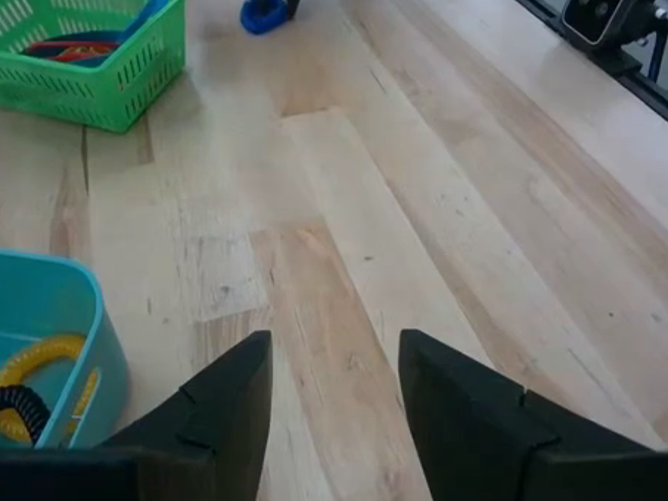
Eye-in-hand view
If you covered the half of the photo that does show the black coil at (14, 397), which half would stay visible, right or left?
Right
Which way should the wrist camera pan, left or right, to bring the green basket at (99, 96) to the middle of the image?
Left
Is 'go left' good advice for getting the gripper to the black coil at (14, 397), judging by the camera view?
Yes
